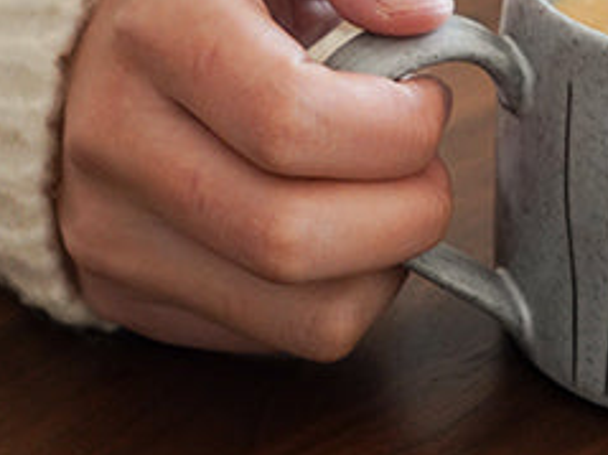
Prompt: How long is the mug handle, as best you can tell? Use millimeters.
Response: 55 millimeters

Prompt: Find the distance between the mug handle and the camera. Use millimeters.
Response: 651 millimeters

